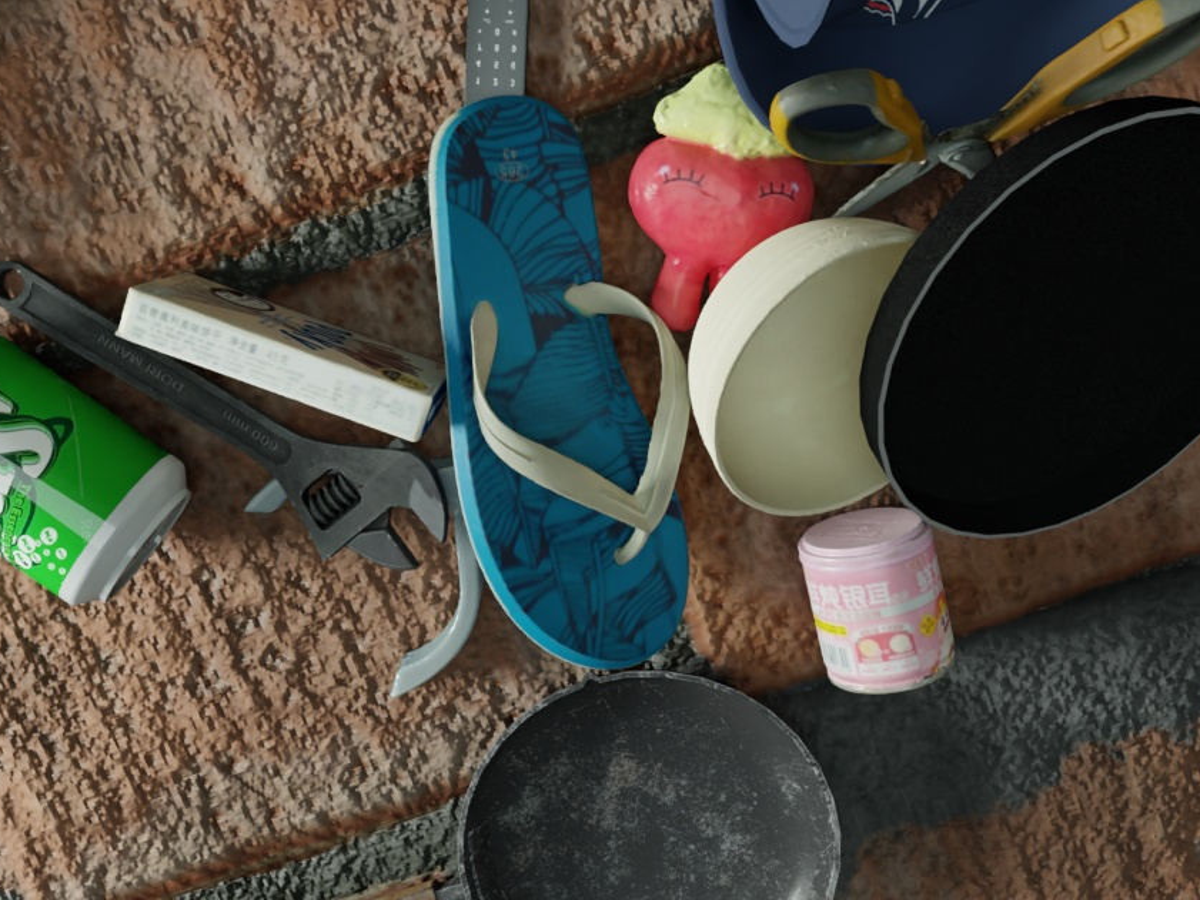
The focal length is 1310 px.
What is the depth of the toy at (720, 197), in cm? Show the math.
Edges: (651, 306), (805, 163)
Actual size ≈ 10.3 cm
Apparent size = √((805 − 651)² + (306 − 163)²) = 210 px
Depth = focal length × actual size ÷ apparent size = 1310 × 10.3 ÷ 210 = 64.3 cm
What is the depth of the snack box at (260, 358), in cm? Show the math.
Edges: (126, 295), (437, 408)
Actual size ≈ 16.3 cm
Apparent size = √((437 − 126)² + (408 − 295)²) = 331 px
Depth = focal length × actual size ÷ apparent size = 1310 × 16.3 ÷ 331 = 64.5 cm
